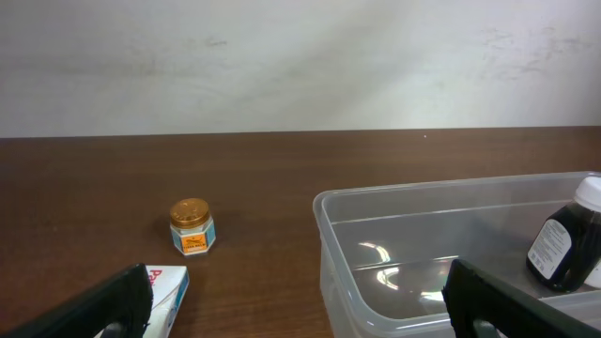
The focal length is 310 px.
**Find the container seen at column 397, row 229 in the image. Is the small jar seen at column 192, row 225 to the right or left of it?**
left

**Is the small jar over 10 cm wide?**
Nope

